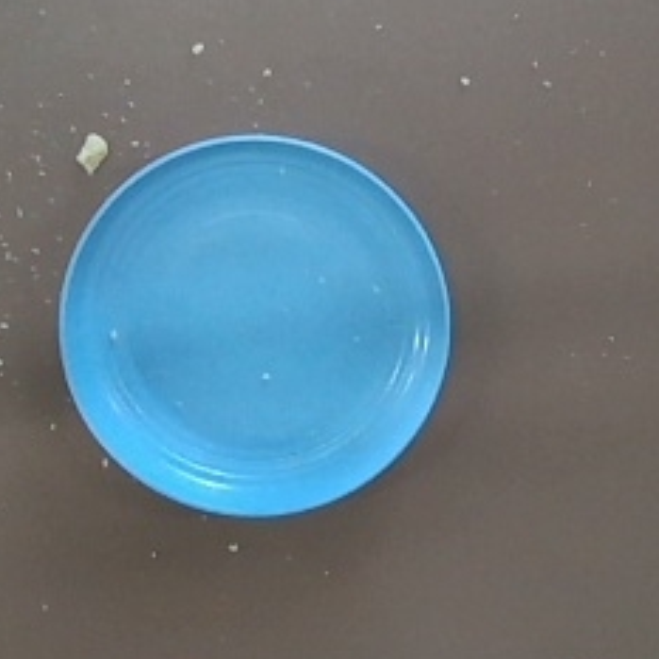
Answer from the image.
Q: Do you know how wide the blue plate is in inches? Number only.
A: 7.8
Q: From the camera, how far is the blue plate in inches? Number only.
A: 22.7
